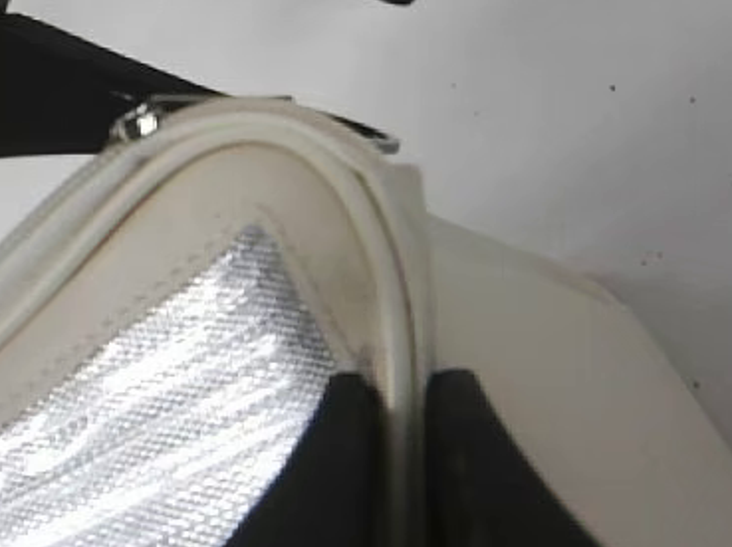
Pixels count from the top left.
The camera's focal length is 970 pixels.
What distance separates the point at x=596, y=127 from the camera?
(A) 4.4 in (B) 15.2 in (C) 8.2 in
C

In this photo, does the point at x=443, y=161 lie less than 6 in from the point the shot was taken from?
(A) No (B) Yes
A

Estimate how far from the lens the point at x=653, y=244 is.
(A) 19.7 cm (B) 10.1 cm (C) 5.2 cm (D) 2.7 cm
A

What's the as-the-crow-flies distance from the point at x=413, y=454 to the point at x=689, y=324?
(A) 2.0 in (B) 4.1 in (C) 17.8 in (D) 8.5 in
B

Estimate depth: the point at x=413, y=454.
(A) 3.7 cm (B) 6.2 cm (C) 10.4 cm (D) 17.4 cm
C

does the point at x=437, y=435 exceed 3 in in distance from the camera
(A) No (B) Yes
B

